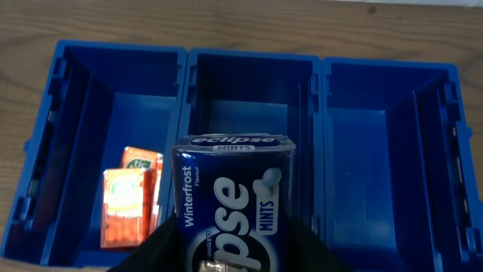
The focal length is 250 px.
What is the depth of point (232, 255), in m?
0.08
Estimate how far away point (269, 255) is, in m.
0.06
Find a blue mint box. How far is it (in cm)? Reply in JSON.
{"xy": [235, 203], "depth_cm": 7.5}
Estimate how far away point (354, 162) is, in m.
0.24
